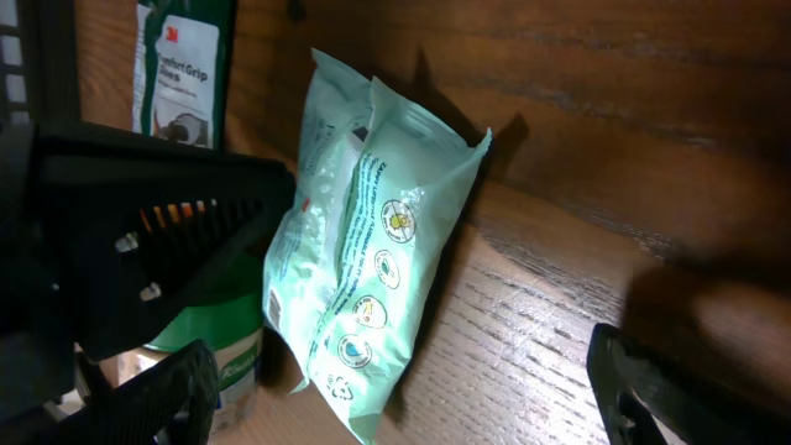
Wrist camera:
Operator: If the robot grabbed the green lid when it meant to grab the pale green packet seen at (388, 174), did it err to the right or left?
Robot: left
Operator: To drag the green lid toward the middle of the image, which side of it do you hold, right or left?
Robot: right
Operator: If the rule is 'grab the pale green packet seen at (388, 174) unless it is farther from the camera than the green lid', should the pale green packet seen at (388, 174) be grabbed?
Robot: yes
